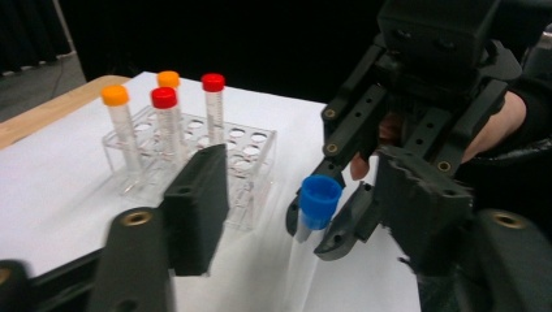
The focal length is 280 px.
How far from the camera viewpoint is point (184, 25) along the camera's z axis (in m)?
1.06

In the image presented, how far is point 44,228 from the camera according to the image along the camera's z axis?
269 mm

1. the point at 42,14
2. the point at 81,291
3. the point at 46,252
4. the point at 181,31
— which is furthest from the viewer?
the point at 42,14

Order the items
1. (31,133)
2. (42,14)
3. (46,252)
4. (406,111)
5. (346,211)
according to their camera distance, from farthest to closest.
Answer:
(42,14), (31,133), (46,252), (406,111), (346,211)

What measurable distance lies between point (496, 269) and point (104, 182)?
35.9 cm

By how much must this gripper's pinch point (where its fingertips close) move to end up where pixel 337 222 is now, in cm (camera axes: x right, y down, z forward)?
(1.8, 2.2, 1.2)

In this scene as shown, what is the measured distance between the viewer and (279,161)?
376 millimetres

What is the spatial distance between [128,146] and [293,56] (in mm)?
766

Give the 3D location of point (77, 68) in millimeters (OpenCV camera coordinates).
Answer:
(-1458, -651, 2058)

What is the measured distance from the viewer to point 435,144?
5.34 inches

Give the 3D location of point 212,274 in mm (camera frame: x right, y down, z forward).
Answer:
(-55, 103, 245)

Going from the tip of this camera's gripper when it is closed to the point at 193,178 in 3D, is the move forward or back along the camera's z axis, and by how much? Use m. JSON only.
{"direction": "back", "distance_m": 0.034}

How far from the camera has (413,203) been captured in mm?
78

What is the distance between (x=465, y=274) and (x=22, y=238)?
13.40 inches

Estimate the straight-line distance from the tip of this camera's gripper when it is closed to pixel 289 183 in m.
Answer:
0.23

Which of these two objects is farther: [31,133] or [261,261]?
[31,133]

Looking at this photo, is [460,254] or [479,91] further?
[479,91]

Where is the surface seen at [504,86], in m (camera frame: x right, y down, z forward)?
(0.107, -0.033, 0.131)

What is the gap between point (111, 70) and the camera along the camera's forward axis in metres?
1.37

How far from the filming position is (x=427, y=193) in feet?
0.23

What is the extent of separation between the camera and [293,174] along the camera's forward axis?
1.173 ft

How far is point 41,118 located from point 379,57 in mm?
523

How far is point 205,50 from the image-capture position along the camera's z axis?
1.08m

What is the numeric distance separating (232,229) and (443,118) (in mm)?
214

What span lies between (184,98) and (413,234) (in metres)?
0.49

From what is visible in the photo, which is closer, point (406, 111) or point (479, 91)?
point (479, 91)

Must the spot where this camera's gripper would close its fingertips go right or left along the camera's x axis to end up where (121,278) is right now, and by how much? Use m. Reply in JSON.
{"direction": "left", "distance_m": 0.038}
